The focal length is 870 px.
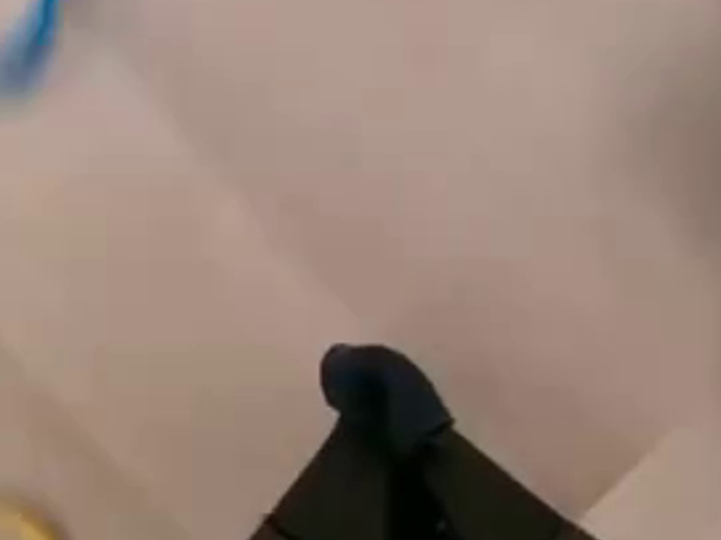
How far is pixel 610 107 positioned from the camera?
16.0 centimetres

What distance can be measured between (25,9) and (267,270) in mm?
59

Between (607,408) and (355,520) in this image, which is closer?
(355,520)

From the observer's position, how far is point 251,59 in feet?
0.488

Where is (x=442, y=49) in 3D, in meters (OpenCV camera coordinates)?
(0.014, -0.039, 0.155)

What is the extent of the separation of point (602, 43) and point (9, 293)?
0.370 ft

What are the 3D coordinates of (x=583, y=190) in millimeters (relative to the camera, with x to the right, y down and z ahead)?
(40, -14, 159)

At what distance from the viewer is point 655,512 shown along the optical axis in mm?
161

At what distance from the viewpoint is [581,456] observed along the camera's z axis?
0.159 meters

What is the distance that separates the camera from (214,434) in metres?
0.148

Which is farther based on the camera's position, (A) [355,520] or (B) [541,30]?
(B) [541,30]

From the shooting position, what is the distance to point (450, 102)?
155 mm

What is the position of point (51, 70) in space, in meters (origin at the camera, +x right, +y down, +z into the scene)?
(-0.052, -0.033, 0.143)

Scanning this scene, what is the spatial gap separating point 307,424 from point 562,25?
84mm

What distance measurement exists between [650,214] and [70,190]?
4.06 inches

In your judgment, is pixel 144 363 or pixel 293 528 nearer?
pixel 293 528

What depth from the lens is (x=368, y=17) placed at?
0.500 ft

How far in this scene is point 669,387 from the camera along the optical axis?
16.2 cm

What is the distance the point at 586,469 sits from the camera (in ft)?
0.522

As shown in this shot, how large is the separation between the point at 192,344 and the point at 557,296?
0.066 m

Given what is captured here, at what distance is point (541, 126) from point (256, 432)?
74 mm
